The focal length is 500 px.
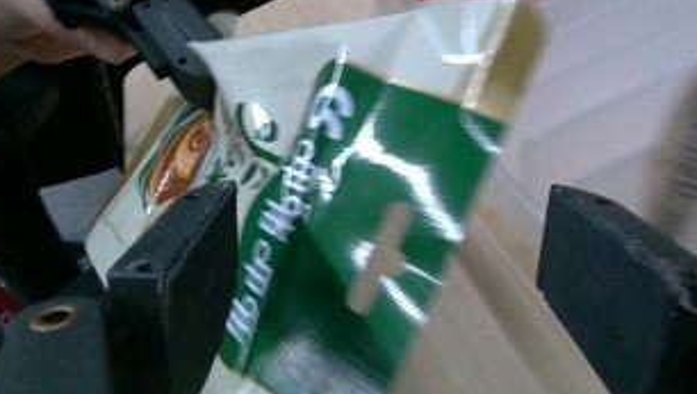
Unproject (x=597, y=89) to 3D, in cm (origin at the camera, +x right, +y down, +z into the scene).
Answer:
(13.3, -5.7, 26.4)

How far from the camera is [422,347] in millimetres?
206

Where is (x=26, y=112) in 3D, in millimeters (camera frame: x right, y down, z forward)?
(-230, -60, 345)

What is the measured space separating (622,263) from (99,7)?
0.619 feet

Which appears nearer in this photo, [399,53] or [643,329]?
[643,329]

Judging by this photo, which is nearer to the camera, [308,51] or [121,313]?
[121,313]

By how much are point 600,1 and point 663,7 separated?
0.105ft

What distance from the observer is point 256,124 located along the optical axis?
0.502 feet

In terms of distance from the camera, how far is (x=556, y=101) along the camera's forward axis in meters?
0.271

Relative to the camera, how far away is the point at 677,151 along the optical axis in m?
0.128

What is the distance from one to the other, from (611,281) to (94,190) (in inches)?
59.83

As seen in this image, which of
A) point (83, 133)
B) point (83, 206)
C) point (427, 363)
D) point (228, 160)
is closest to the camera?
point (228, 160)

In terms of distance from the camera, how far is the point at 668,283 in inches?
2.65

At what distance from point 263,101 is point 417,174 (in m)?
0.058

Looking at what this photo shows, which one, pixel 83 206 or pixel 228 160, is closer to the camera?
pixel 228 160

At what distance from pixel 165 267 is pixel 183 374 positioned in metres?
0.017

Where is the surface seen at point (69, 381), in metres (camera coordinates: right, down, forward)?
(-0.031, 0.020, 0.055)

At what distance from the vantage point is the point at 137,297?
0.067 metres

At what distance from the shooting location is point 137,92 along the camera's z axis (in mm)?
436

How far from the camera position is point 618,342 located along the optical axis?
77 mm

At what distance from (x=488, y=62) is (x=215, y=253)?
0.253 ft

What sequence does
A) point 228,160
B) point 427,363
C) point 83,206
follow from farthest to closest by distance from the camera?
point 83,206 > point 427,363 > point 228,160

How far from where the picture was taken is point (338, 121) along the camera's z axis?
0.438 ft
